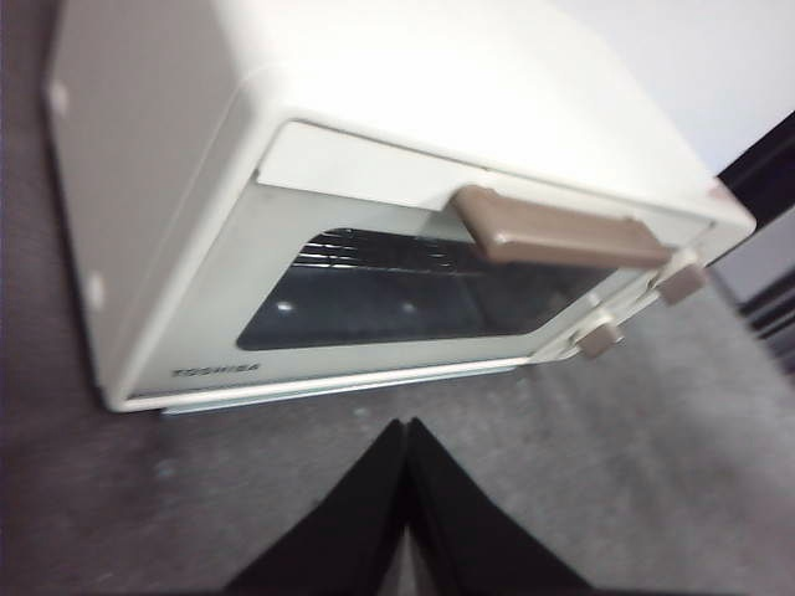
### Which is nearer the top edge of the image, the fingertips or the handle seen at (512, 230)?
The handle seen at (512, 230) is nearer the top of the image than the fingertips.

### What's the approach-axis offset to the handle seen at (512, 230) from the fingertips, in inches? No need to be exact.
Approx. 3 in.

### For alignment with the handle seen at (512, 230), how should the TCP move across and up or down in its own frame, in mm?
You'd move 36 mm right and 24 mm up.

